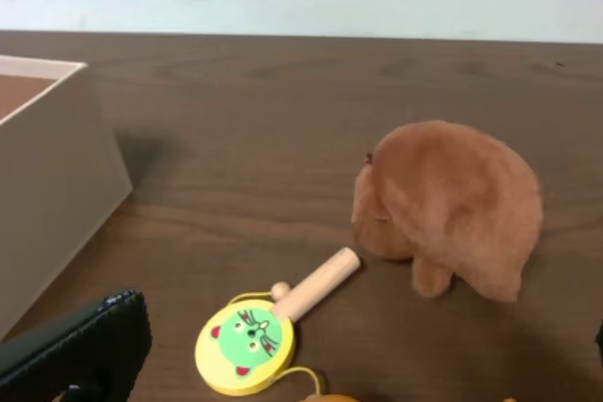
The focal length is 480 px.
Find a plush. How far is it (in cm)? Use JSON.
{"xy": [449, 203], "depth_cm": 24.6}
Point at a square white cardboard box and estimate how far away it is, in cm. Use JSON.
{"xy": [15, 181], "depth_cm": 25.1}
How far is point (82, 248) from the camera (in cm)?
30.8
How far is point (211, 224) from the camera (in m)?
0.326
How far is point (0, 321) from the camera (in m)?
0.254
